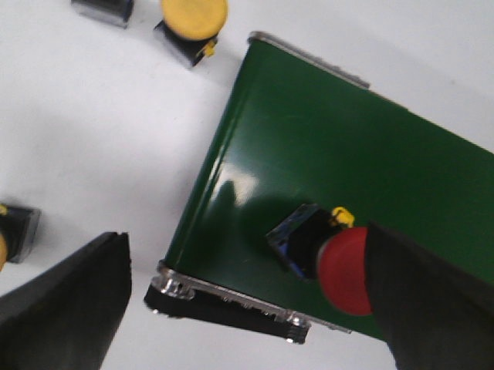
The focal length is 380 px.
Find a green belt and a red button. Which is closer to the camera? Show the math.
Green belt: at (340, 147), depth ≈ 24.0 cm
Red button: at (340, 258), depth ≈ 15.9 cm
Compare the depths: 15.9 < 24.0
Answer: red button
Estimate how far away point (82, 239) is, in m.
0.273
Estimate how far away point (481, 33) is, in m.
0.346
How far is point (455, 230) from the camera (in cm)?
26.2
